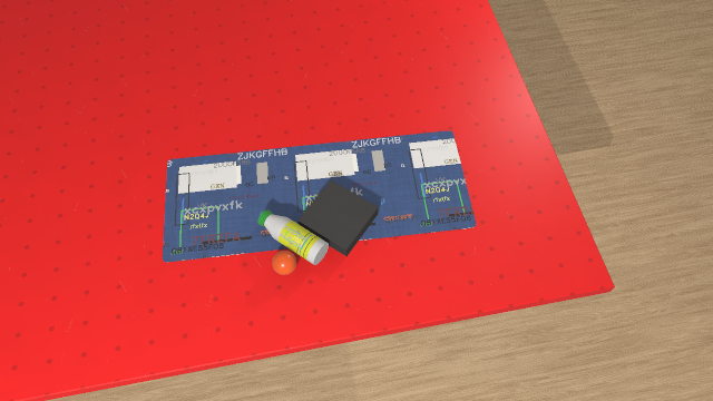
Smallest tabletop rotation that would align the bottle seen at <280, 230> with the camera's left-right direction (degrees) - 35 degrees
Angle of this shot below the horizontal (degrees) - 60 degrees
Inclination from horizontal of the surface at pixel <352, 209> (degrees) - 0 degrees
